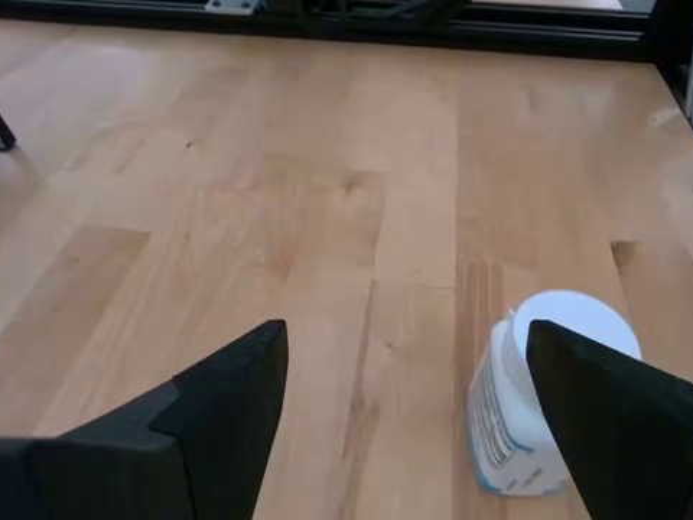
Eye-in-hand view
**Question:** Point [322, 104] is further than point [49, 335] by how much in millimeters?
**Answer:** 146

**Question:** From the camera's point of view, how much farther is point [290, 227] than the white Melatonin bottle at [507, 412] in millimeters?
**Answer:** 143

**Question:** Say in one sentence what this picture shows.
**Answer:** The picture shows a robot gripper's black fingers over a wooden table with a white lidded bottle at the right.

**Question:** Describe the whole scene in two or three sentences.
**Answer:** A light wooden tabletop fills most of the view, with a black frame running along its far edge. Two dark gripper fingers reach in from the bottom, and a white bottle with a white lid stands near the right one. Most of the tabletop is bare.

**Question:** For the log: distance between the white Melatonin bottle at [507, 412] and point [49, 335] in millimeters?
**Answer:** 227

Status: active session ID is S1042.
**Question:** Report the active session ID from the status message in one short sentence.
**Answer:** The active session ID is S1042.

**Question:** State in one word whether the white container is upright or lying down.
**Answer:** Upright

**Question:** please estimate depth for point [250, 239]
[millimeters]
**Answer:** 289

